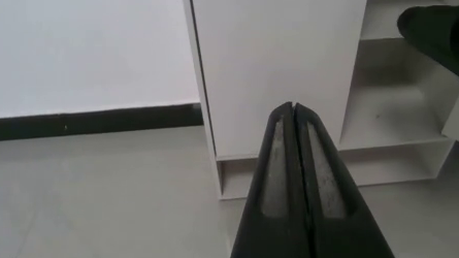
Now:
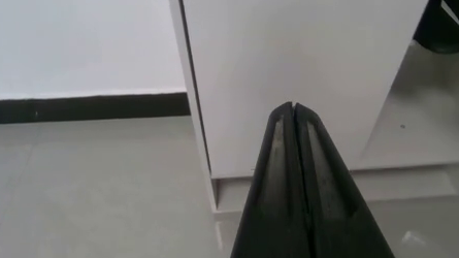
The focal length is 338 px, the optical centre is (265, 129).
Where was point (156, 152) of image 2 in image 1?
[169, 154]
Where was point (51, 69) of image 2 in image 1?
[81, 87]
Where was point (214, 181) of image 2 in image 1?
[220, 164]
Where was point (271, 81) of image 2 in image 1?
[262, 65]
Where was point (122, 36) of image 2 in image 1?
[141, 56]
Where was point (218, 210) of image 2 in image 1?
[223, 195]
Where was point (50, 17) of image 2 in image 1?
[84, 42]
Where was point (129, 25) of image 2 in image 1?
[147, 46]
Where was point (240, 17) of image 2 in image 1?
[237, 15]
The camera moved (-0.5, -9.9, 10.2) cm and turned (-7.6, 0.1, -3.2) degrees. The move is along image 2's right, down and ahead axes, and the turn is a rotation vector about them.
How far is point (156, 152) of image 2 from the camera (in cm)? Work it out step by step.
In image 1: (169, 154)
Lens distortion: small
With the camera's turn undone = (169, 154) rotated by (7.6, -0.1, 3.2) degrees = (168, 104)
Shift in y = 104 − 152 = -48 px
Pixels from centre = 104 − 129 = -25 px
Depth = (focal length × move down − pixels from centre × move ahead) / shift = (338 × (-9.9) − (-25) × 10.2) / (-48) = (-3346.2 − (-255)) / (-48) = -3091.2 / (-48) = 64.4 cm
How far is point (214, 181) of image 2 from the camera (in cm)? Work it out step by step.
In image 1: (220, 164)
Lens distortion: small
With the camera's turn undone = (220, 164) rotated by (7.6, -0.1, 3.2) degrees = (219, 116)
Shift in y = 116 − 181 = -65 px
Pixels from centre = 116 − 129 = -13 px
Depth = (focal length × move down − pixels from centre × move ahead) / shift = (338 × (-9.9) − (-13) × 10.2) / (-65) = (-3346.2 − (-132.6)) / (-65) = -3213.6 / (-65) = 49.4 cm
